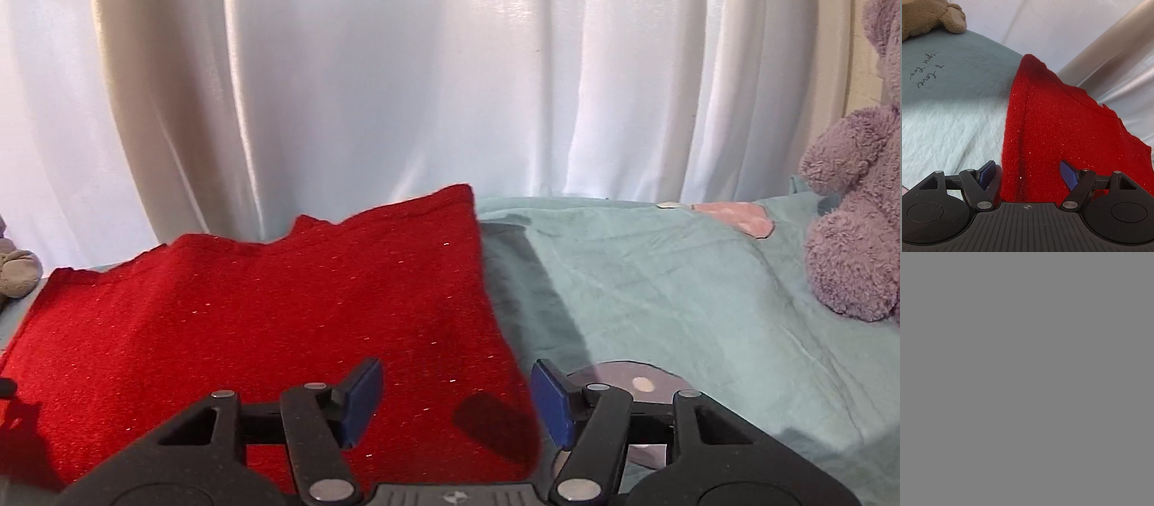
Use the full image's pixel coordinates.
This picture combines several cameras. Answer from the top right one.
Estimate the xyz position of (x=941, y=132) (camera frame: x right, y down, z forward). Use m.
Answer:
(-0.101, 0.008, 0.149)

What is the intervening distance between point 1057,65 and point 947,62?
265 mm

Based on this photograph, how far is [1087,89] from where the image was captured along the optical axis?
391mm

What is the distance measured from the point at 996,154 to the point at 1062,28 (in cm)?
30.1

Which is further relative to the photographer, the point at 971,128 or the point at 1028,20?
the point at 1028,20

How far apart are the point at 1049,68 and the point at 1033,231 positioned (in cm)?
37.9

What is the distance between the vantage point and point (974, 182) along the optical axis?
3.15 inches

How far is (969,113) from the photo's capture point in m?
0.181

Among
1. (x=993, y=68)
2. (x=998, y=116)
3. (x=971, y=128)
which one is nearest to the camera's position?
(x=971, y=128)

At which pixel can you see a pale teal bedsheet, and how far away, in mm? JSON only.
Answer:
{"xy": [939, 120], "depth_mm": 155}

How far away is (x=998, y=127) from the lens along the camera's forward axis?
0.191m

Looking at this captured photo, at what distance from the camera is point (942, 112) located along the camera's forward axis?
16.2 centimetres

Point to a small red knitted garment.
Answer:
(1065,132)

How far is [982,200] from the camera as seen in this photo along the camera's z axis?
0.063 meters

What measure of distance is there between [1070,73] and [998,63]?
198mm

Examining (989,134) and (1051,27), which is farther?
(1051,27)

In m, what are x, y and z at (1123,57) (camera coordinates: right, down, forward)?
(0.236, -0.172, 0.275)

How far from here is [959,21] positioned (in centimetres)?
24.3

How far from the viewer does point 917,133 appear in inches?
5.22

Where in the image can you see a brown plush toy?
[910,23]
